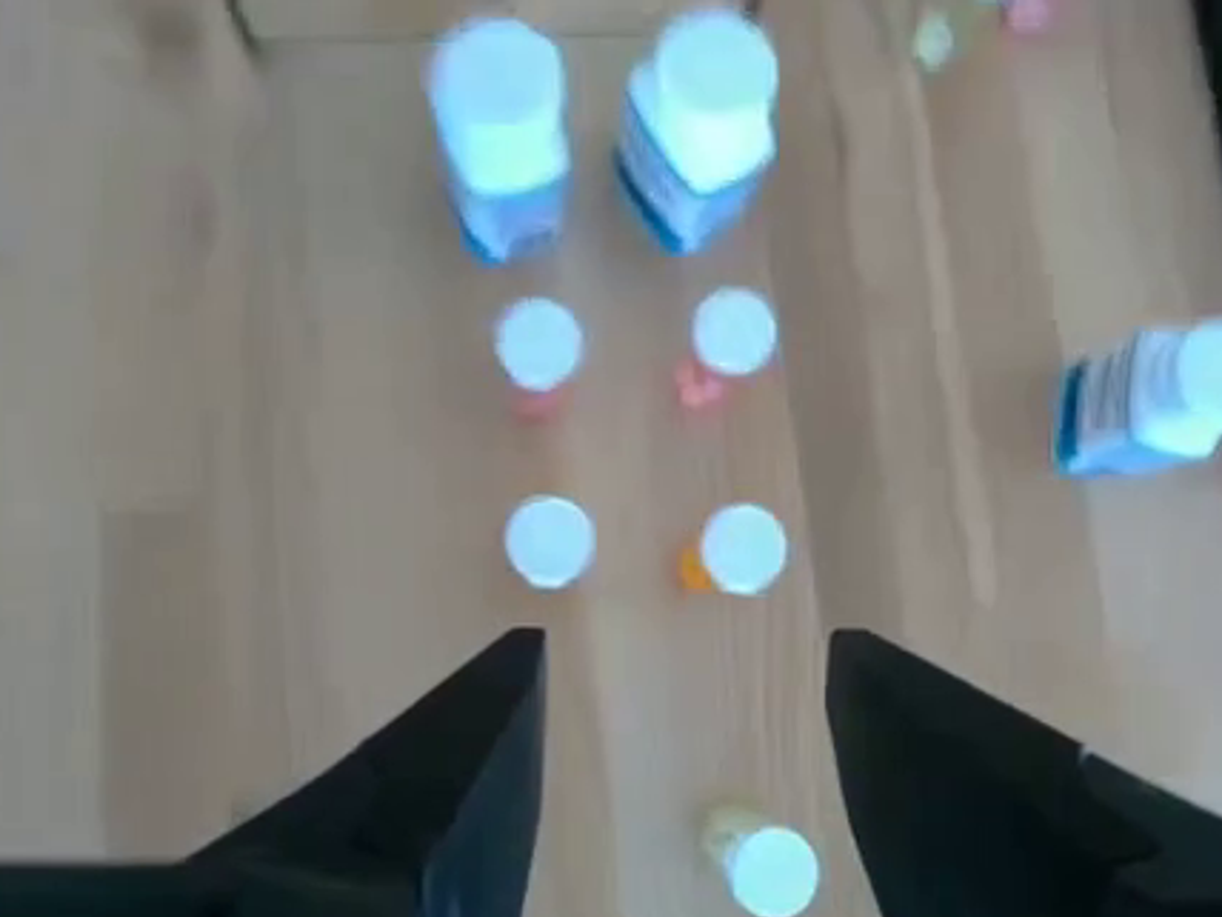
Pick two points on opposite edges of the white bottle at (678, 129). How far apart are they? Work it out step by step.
Real span ≈ 5.2 cm
Edge pixels: (624, 127), (773, 134)
Span in the image = √((773 - 624)² + (134 - 127)²) = 149 px
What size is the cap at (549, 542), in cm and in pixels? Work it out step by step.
Real span ≈ 2.7 cm
Edge pixels: (549, 498), (549, 587)
Span in the image = 587 - 498 = 89 px
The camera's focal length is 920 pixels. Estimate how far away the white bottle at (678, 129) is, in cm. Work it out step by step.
Depth = focal length · real span / span in the image = 920 · 5.2 / 149 = 32.1 cm
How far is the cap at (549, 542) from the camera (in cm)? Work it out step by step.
Depth = focal length · real span / span in the image = 920 · 2.7 / 89 = 27.9 cm
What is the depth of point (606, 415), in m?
0.353
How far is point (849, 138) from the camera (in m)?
0.431
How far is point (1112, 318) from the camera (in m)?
0.429
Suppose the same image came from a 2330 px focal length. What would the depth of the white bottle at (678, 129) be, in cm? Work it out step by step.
Depth = focal length · real span / span in the image = 2330 · 5.2 / 149 = 81.3 cm
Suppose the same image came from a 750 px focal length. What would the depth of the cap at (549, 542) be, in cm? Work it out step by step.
Depth = focal length · real span / span in the image = 750 · 2.7 / 89 = 22.8 cm
